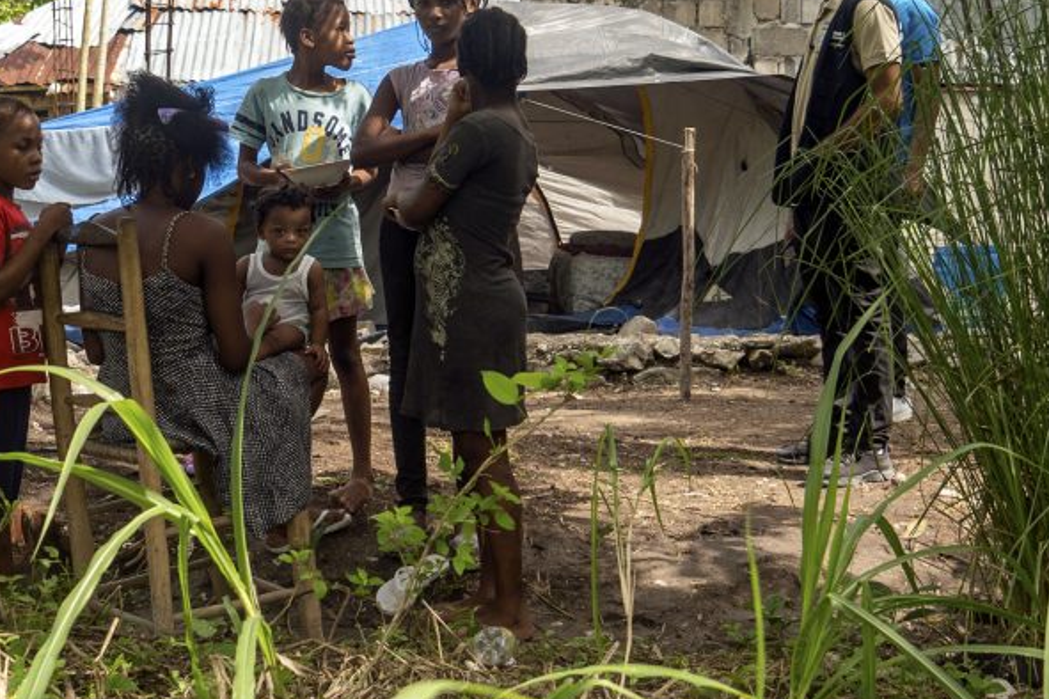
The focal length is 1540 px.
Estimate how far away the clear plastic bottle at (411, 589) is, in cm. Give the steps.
Endpoints: (381, 615), (442, 554)
Actual size: about 18.8 cm
Size in pixels = sqrt((442 - 381)^2 + (615 - 554)^2) = 86 px
Depth = focal length * actual size / size in pixels = 1540 * 18.8 / 86 = 336.7 cm
